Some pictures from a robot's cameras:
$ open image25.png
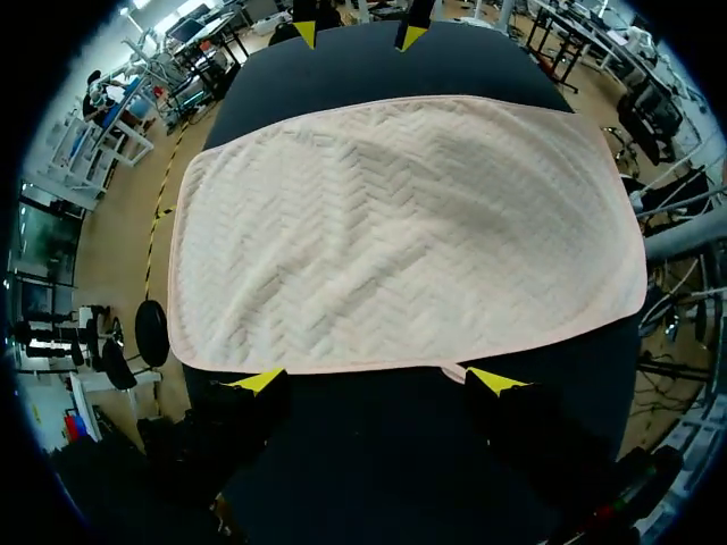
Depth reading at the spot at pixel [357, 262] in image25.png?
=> It's 234 mm away.
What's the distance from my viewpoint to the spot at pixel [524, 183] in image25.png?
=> Roughly 233 mm.
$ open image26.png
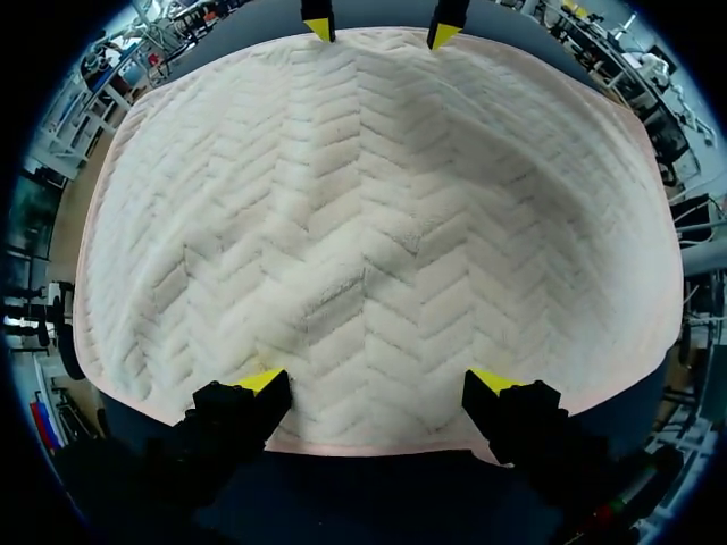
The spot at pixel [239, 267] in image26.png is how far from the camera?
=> I'd estimate 104 mm.
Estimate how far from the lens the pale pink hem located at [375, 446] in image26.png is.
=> Roughly 98 mm from the viewpoint.
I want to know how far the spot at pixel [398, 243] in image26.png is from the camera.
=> Estimated at 107 mm.
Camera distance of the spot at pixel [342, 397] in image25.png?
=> Looks like 223 mm.
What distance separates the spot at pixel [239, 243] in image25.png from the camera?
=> The depth is 247 mm.
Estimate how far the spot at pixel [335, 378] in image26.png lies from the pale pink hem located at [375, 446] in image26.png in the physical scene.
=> It's about 42 mm.
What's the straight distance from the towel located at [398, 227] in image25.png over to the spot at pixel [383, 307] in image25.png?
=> approx 80 mm
